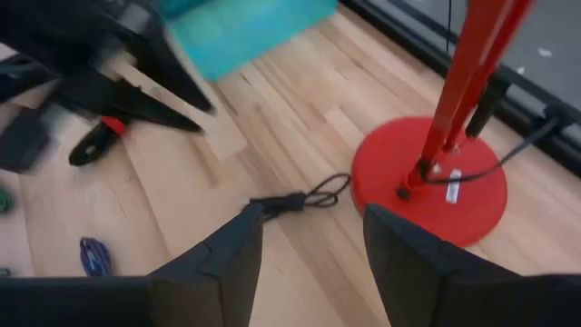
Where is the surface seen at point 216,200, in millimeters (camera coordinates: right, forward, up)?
(-80, 331, -39)

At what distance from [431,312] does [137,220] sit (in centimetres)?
33.6

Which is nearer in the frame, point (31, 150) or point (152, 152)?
point (31, 150)

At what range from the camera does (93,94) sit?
0.580 ft

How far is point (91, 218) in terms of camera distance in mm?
340

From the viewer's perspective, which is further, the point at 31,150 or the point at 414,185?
the point at 414,185

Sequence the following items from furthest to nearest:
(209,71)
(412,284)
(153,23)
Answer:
(209,71) → (153,23) → (412,284)

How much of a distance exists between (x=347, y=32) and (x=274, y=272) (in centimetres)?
35.3

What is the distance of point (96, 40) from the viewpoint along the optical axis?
179 millimetres

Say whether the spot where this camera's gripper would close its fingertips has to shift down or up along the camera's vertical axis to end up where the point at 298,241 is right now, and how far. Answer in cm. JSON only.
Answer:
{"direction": "down", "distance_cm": 5.8}

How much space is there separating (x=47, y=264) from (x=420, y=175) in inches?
15.51

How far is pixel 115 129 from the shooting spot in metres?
0.377

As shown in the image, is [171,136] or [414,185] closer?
[414,185]

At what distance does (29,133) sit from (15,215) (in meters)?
0.286

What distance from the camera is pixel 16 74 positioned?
1.462 ft

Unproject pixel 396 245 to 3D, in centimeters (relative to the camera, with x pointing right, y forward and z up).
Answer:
(3.0, 8.0, -2.2)

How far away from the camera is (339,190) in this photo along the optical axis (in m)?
0.317

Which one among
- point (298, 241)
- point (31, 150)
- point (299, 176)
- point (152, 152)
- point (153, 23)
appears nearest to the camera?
point (31, 150)

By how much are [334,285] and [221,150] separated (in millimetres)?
201

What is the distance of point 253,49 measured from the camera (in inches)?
16.88

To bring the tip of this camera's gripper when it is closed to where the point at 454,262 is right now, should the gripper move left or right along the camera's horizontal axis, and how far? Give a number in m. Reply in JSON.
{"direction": "right", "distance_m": 0.026}

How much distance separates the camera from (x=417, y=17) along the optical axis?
413 millimetres

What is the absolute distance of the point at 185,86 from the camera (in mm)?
223

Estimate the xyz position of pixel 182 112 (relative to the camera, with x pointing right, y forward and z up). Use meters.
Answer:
(-0.143, 0.401, 0.073)

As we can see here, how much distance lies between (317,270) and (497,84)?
0.209 m

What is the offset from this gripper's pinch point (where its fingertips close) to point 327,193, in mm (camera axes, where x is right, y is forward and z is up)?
(32, 209, -11)

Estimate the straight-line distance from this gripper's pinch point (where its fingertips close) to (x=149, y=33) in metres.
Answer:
0.170
